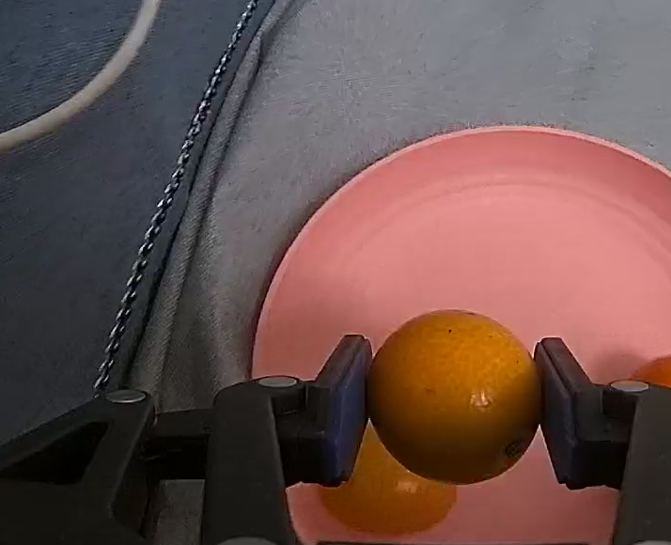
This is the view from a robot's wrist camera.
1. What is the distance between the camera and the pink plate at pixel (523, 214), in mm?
268mm
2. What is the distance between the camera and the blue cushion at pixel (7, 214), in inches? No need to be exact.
6in
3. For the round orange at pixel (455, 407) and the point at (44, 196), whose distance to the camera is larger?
The point at (44, 196)
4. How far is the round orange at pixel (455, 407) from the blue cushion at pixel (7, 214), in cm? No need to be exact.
11cm
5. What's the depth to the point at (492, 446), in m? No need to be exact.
0.12m
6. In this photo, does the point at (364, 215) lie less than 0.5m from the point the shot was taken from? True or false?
True
